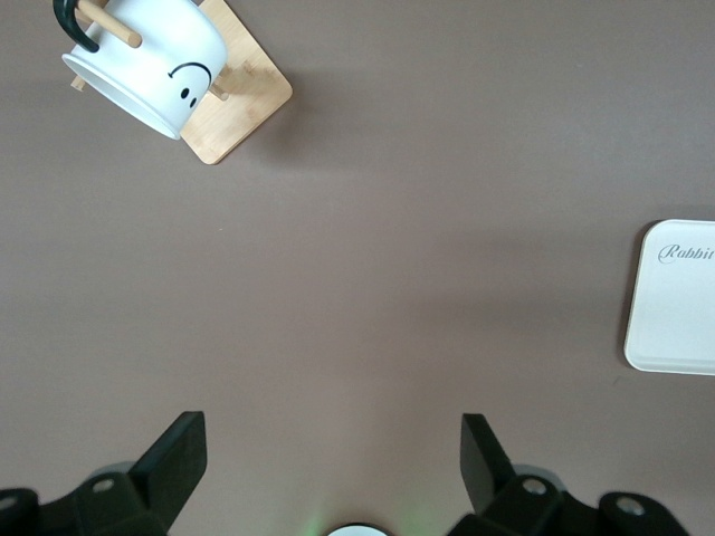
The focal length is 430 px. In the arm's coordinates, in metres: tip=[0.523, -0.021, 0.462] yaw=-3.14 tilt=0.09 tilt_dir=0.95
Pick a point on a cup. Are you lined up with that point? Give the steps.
Cup: pixel (160, 78)
Where the gripper would land: (371, 263)
Gap right in the image ≈ -0.146 m
Gap up in the image ≈ 0.180 m
Image right, in the arm's axes = (cos(yaw), sin(yaw)) = (cos(-3.14), sin(-3.14)) = (-1.000, -0.002)
Image up, in the arm's axes = (-sin(yaw), cos(yaw)) = (0.002, -1.000)
Move = gap right × image right + gap up × image up = -0.146 × (-1.000, -0.002) + 0.180 × (0.002, -1.000) = (0.146, -0.180) m
Goal = tip + move = (0.523, -0.021) + (0.146, -0.180) = (0.669, -0.201) m
Length of the move = √(0.146² + (-0.180)²) = 0.232 m
Lined up (within 0.02 m)? 0.232 ≥ 0.02, so no
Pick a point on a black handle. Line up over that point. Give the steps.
Black handle: pixel (83, 38)
Where the gripper would land: (371, 263)
Gap right in the image ≈ -0.186 m
Gap up in the image ≈ 0.201 m
Image right, in the arm's axes = (cos(yaw), sin(yaw)) = (cos(-3.14), sin(-3.14)) = (-1.000, -0.002)
Image up, in the arm's axes = (-sin(yaw), cos(yaw)) = (0.002, -1.000)
Move = gap right × image right + gap up × image up = -0.186 × (-1.000, -0.002) + 0.201 × (0.002, -1.000) = (0.186, -0.201) m
Goal = tip + move = (0.523, -0.021) + (0.186, -0.201) = (0.709, -0.222) m
Length of the move = √(0.186² + (-0.201)²) = 0.274 m
Lined up to begin with (within 0.02 m)? 0.274 ≥ 0.02, so no
